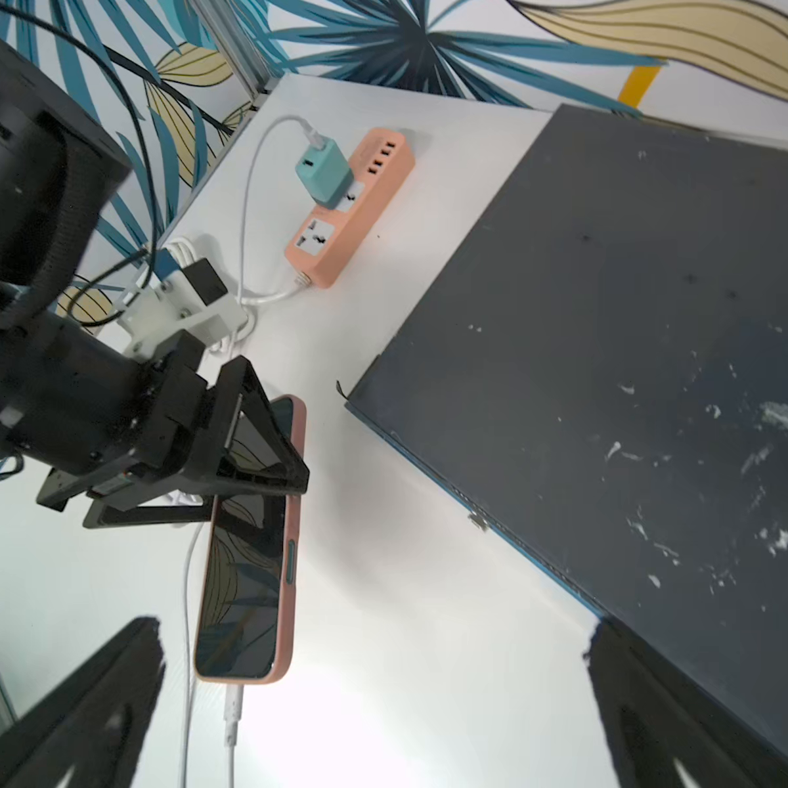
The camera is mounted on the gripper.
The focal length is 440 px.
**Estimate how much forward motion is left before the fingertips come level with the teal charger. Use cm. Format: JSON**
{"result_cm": 37.8}

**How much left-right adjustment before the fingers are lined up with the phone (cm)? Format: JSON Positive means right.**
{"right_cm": -6.6}

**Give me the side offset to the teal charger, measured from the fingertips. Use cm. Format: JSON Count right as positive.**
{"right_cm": -4.8}

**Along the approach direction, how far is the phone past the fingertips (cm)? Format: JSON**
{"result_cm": 8.6}

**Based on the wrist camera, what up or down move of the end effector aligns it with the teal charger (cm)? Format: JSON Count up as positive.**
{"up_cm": 7.3}

